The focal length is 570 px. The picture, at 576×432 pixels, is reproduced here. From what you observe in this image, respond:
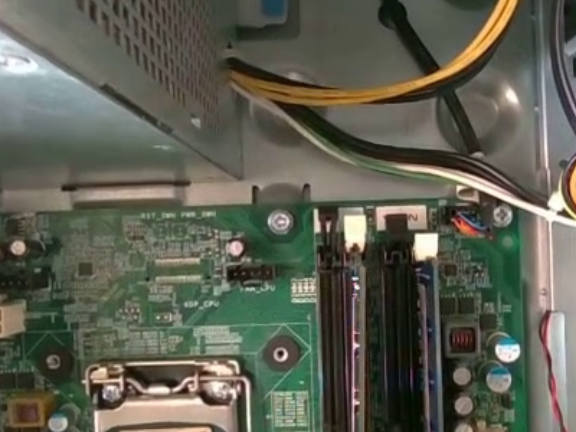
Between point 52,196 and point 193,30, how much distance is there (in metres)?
0.094

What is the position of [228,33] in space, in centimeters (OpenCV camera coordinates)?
(-1.8, -5.6, 18.0)

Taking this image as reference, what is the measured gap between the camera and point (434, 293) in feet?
0.540

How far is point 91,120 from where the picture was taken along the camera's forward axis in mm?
92

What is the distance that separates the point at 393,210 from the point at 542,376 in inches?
3.04

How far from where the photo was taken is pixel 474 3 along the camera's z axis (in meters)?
0.195

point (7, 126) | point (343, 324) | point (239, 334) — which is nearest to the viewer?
point (7, 126)

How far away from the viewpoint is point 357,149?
18.1cm

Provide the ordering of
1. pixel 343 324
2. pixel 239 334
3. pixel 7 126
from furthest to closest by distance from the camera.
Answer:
pixel 239 334 → pixel 343 324 → pixel 7 126

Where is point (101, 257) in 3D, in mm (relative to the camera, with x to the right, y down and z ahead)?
(-61, 14, 191)

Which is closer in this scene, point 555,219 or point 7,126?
point 7,126

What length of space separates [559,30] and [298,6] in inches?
3.75

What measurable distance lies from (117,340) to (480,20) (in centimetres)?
16.3

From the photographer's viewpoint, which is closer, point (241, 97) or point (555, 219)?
point (555, 219)

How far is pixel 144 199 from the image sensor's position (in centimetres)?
19.3

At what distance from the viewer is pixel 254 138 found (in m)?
0.198

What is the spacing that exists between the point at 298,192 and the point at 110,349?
0.265ft

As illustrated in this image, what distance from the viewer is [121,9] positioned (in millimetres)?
83

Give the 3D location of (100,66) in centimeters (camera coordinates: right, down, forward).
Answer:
(-2.3, -1.8, 7.3)

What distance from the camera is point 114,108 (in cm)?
8.4

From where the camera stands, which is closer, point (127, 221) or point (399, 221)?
point (399, 221)

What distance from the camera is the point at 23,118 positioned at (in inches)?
3.55

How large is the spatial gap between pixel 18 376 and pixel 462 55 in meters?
0.170
